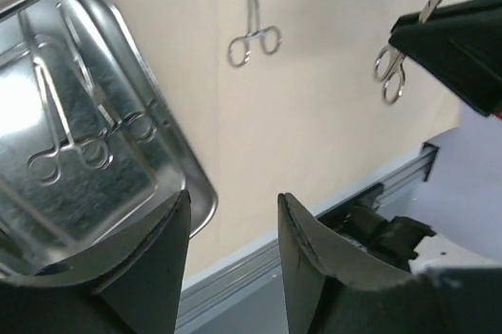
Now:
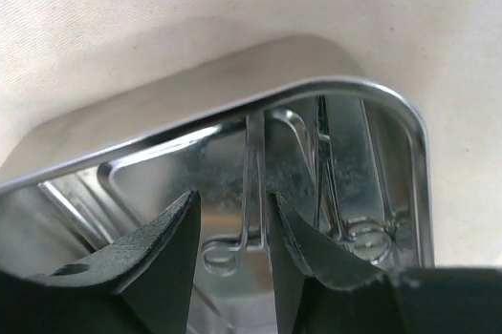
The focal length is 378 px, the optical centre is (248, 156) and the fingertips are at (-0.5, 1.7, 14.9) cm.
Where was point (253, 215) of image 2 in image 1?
[58, 123]
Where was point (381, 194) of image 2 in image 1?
[132, 86]
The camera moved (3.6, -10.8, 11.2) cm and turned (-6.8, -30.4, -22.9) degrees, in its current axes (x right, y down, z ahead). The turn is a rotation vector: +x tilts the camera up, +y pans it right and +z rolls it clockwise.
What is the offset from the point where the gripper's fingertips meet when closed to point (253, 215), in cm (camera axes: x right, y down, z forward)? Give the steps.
Match in image 1: (58, 123)
Lens distortion: small
Corrected for the turn = (58, 123) rotated by (6.8, 30.4, 22.9) degrees = (300, 54)
Disparity in y = 54 − 215 = -161 px
Pixels from centre = 54 − 156 = -102 px
Depth = (focal length × move down − pixels from centre × move ahead) / disparity = (378 × (-10.8) − (-102) × 11.2) / (-161) = (-4082.4 − (-1142.4)) / (-161) = -2940 / (-161) = 18.3 cm
Right of the camera = (x − centre x) × depth / focal length = (253 − 248) × 18.3 / 378 = 0.2 cm
Down from the camera = (y − centre y) × depth / focal length = (215 − 156) × 18.3 / 378 = 2.9 cm
From the fingertips = (right, down, depth) − fingertips = (0.2, 2.9, 18.3) − (-0.5, 1.7, 14.9) = (0.7, 1.2, 3.4) cm
If I closed now, would that point be between the fingertips? no
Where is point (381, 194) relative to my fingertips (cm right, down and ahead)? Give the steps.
Match in image 1: (132, 86)
Lens distortion: small
Corrected for the turn = (132, 86) rotated by (6.8, 30.4, 22.9) degrees = (380, 38)
Disparity in y = 38 − 194 = -156 px
Pixels from centre = 38 − 156 = -118 px
Depth = (focal length × move down − pixels from centre × move ahead) / disparity = (378 × (-10.8) − (-118) × 11.2) / (-156) = (-4082.4 − (-1321.6)) / (-156) = -2760.8 / (-156) = 17.7 cm
Right of the camera = (x − centre x) × depth / focal length = (381 − 248) × 17.7 / 378 = 6.2 cm
Down from the camera = (y − centre y) × depth / focal length = (194 − 156) × 17.7 / 378 = 1.8 cm
From the fingertips = (right, down, depth) − fingertips = (6.2, 1.8, 17.7) − (-0.5, 1.7, 14.9) = (6.7, 0.1, 2.8) cm
If I closed now, would that point be between the fingertips? no
